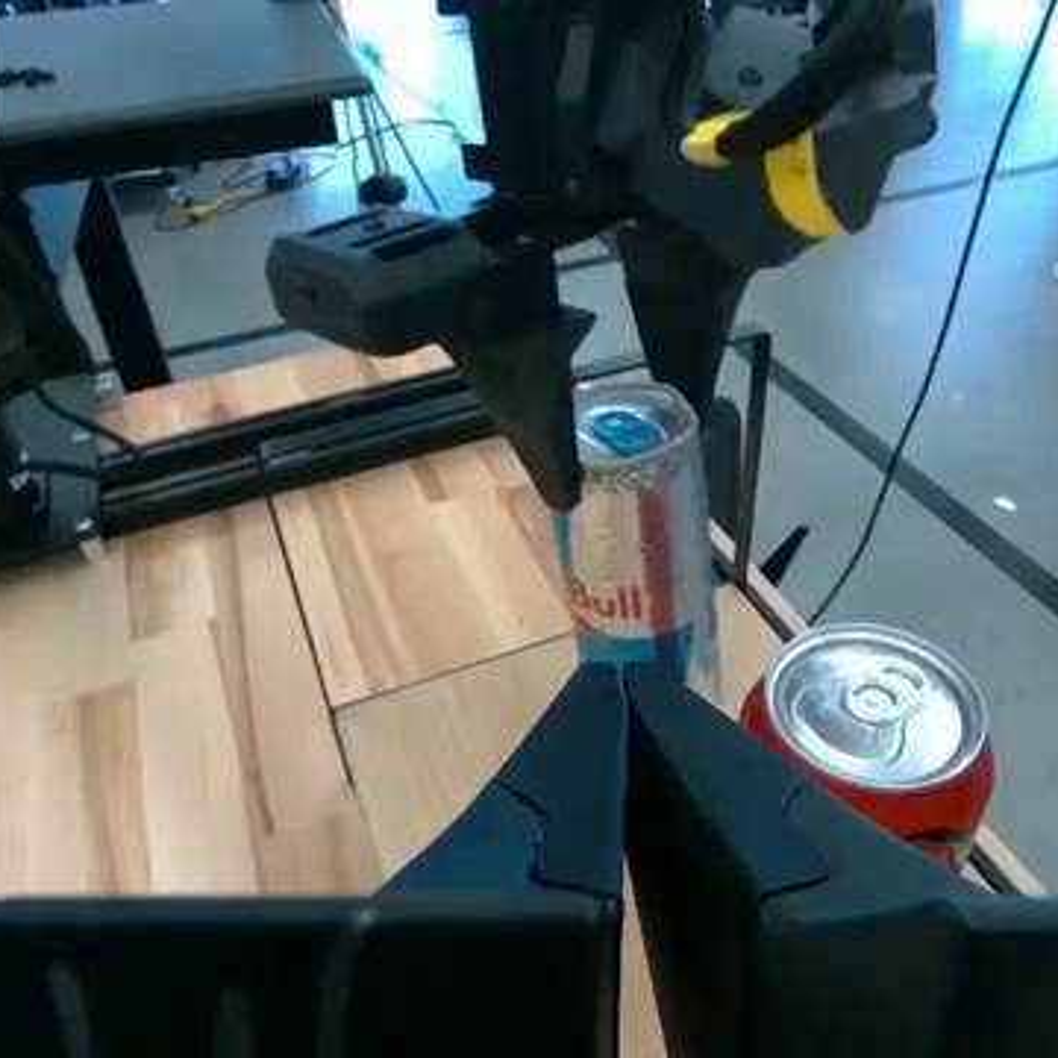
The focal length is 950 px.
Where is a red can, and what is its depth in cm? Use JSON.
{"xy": [862, 706], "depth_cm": 24.1}
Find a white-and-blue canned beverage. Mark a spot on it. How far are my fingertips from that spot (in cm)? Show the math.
Where the fingertips would meet: at (630, 695), depth ≈ 10.9 cm
White-and-blue canned beverage: at (636, 530), depth ≈ 29.6 cm
Forward = object depth - fingertip depth = 29.6 - 10.9 = 18.7 cm
Right of the fingertips ≈ 2.0 cm
Down from the fingertips ≈ -2.0 cm
Total distance = √(forward² + right² + down²) = √(18.7² + 2.0² + (-2.0)²) = 18.9 cm
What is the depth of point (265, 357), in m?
2.60
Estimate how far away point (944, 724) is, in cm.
23.6
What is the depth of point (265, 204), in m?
3.55
